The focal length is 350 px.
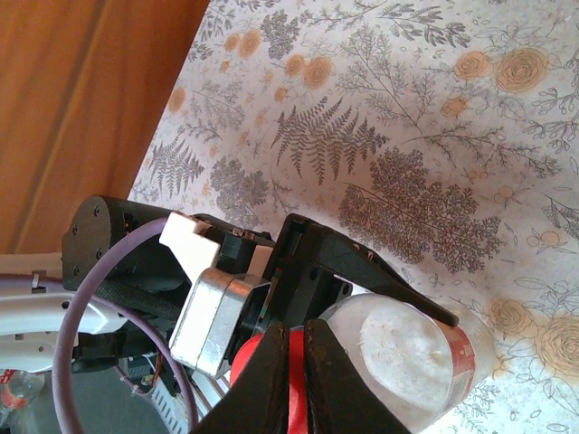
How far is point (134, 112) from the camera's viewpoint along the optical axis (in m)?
0.660

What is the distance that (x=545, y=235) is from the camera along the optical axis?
0.871 feet

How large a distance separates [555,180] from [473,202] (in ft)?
0.192

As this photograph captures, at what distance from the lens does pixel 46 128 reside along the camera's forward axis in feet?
1.896

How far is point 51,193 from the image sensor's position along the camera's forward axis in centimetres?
63.2

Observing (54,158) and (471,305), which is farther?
(54,158)

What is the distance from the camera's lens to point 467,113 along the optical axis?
313mm

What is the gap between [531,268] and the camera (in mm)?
268

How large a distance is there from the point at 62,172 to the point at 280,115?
0.437 m

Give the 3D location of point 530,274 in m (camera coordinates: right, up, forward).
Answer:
(0.184, -0.042, 0.268)

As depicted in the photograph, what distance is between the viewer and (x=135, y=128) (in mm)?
677

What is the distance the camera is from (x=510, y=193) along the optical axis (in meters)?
0.284

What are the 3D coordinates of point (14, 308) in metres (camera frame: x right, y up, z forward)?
(-0.180, -0.058, 0.227)

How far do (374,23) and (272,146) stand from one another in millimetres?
181

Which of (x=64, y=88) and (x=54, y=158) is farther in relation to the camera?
(x=54, y=158)

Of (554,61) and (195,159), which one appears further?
(195,159)

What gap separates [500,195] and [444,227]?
0.167ft

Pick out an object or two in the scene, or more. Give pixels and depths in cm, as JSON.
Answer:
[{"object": "bottle", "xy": [407, 362], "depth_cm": 17.7}]
